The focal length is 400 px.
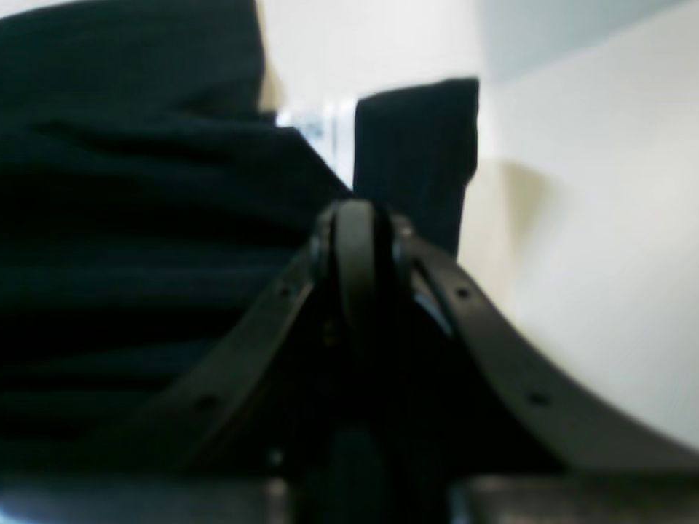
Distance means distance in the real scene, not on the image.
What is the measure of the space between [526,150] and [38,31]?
216 mm

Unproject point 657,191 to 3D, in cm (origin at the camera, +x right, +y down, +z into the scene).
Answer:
(12.7, -2.9, 15.5)

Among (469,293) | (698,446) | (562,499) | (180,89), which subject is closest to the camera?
(562,499)

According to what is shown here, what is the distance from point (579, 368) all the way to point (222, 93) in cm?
17.2

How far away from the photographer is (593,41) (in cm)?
18.5

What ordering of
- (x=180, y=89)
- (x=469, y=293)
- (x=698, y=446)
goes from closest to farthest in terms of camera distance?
1. (x=469, y=293)
2. (x=698, y=446)
3. (x=180, y=89)

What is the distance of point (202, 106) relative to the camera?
0.166 m

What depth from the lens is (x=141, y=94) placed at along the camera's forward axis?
170mm

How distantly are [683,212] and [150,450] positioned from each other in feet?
0.633

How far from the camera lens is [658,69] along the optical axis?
0.584 ft

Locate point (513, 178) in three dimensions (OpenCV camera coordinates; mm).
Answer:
(67, -34, 159)

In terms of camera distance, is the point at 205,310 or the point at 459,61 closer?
the point at 205,310

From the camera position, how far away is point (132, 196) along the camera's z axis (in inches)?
5.87

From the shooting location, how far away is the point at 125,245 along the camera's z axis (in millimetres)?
148

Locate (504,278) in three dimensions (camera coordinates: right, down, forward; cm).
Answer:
(5.7, 0.6, 14.3)

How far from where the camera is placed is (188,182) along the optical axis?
0.488 feet

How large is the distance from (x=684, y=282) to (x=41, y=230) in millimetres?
236

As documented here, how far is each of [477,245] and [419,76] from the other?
0.282 ft

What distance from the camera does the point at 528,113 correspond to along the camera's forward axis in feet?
0.561

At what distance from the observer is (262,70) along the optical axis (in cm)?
17.6

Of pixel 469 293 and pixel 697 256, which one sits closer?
pixel 469 293

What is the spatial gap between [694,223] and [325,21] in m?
0.185

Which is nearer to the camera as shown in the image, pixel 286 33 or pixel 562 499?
pixel 562 499
